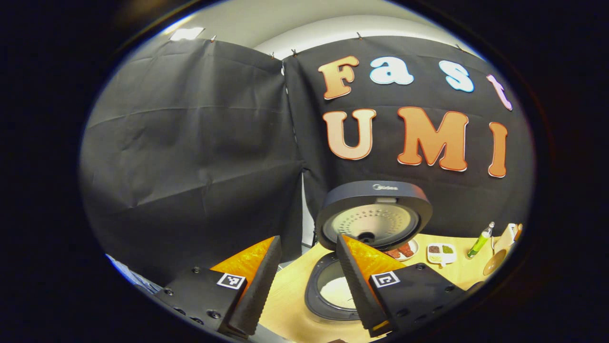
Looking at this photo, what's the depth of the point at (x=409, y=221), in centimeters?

22.8cm

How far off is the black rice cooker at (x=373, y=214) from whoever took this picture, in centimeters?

24.8cm

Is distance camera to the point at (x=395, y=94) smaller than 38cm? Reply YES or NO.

NO

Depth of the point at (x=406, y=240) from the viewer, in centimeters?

25.1cm

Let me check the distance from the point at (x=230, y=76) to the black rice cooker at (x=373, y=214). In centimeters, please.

95.8cm

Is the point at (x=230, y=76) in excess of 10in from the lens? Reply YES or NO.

YES

